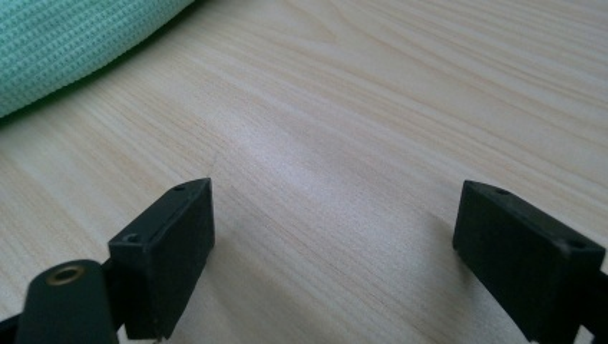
Query: please estimate depth for the point at x=101, y=221
In cm, please. Leave out the unit.
Result: 10.7
Query: please estimate depth for the mint green cloth seen at x=65, y=43
In cm, please. Leave out the unit.
Result: 12.7
Query: please estimate depth for the point at x=298, y=22
In cm, please. Leave out the unit.
Result: 15.8
